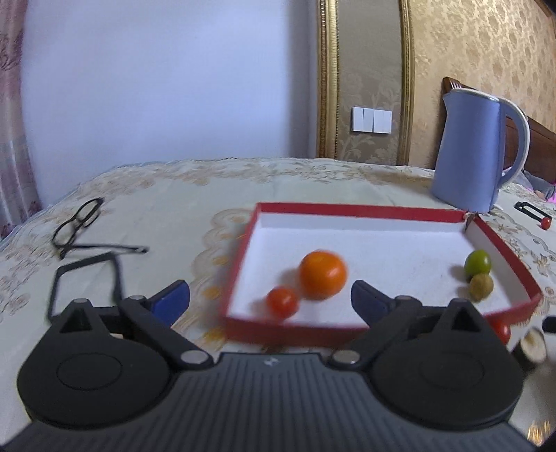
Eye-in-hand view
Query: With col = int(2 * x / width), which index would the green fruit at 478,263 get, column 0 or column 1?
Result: column 1
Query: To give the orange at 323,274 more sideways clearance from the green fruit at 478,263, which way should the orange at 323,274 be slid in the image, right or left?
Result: left
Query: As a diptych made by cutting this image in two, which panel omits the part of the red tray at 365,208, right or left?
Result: left
